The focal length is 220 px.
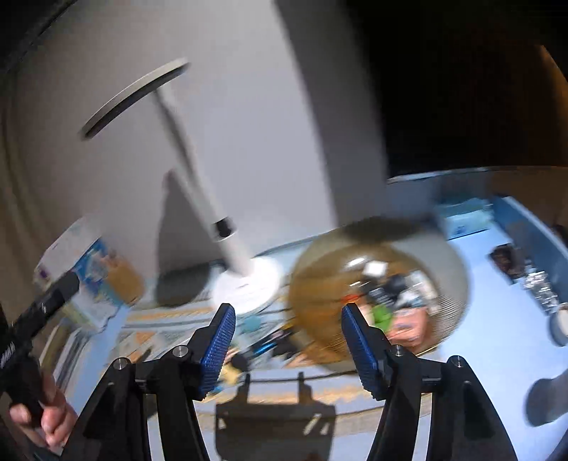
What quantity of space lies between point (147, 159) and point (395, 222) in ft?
1.694

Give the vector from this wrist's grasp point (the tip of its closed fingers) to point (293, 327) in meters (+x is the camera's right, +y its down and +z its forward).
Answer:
(0.010, 0.085, 0.198)

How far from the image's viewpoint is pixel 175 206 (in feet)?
1.453

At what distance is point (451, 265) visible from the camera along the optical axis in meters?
0.264

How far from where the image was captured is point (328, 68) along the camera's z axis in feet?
0.889

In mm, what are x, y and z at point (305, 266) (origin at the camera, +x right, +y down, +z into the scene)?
(32, 26, 360)

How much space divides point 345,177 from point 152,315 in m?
0.550

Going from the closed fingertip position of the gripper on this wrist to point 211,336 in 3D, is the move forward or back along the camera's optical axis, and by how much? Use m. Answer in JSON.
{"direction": "back", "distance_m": 0.043}

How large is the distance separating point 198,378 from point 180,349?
0.015 m

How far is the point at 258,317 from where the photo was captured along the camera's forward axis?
352 mm

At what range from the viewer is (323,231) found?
1.552 ft

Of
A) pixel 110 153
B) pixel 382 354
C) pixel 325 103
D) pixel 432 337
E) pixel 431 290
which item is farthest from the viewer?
pixel 110 153

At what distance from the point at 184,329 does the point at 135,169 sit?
370mm

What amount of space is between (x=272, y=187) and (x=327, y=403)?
14.90 inches

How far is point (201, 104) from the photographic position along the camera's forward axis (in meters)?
0.312

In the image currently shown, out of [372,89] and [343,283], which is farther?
[343,283]

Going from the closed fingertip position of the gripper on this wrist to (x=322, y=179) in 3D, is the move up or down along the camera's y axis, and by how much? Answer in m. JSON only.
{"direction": "up", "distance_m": 0.172}

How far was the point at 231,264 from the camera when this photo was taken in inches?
17.14

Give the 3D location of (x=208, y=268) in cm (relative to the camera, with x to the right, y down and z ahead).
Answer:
(-19.9, 4.7, 53.6)

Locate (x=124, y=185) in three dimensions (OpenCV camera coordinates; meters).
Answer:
(-0.392, -0.157, 0.405)

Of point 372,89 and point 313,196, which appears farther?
point 313,196

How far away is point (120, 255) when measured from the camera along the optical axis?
531 mm

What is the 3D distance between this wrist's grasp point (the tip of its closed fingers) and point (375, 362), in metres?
0.068

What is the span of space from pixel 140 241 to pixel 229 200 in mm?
300

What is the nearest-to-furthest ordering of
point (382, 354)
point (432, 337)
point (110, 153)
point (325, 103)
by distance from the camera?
point (382, 354) → point (432, 337) → point (325, 103) → point (110, 153)

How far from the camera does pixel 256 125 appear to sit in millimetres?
342

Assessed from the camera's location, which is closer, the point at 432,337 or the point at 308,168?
the point at 432,337
